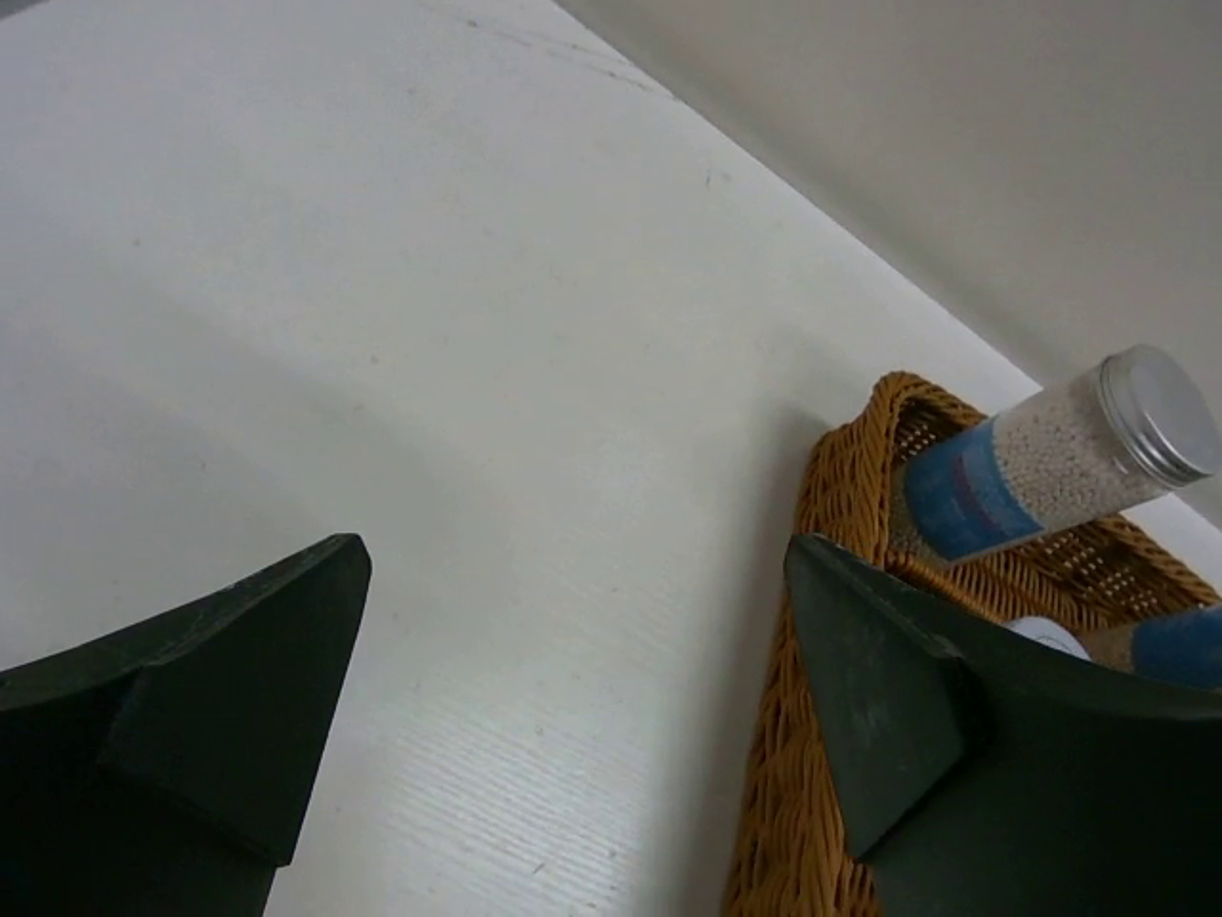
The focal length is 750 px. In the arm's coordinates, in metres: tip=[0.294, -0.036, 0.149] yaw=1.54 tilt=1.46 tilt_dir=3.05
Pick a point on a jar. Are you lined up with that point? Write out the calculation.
Jar: at (1100, 444)
Going straight down, the gripper lands at: (382, 707)
Error right in the picture ≈ 0.226 m
Error up in the picture ≈ 0.095 m
Picture right, in the arm's axes = (cos(yaw), sin(yaw)) = (cos(1.54), sin(1.54)) = (0.031, 1.000)
Picture up, in the arm's axes = (-sin(yaw), cos(yaw)) = (-1.000, 0.031)
Move = error right * picture right + error up * picture up = 0.226 * (0.031, 1.000) + 0.095 * (-1.000, 0.031) = (-0.088, 0.229) m
Target = tip + move = (0.294, -0.036) + (-0.088, 0.229) = (0.206, 0.193) m
Distance to move = sqrt((-0.088)^2 + 0.229^2) = 0.245 m
Lined up (within 0.02 m)? 0.245 >= 0.02, so no
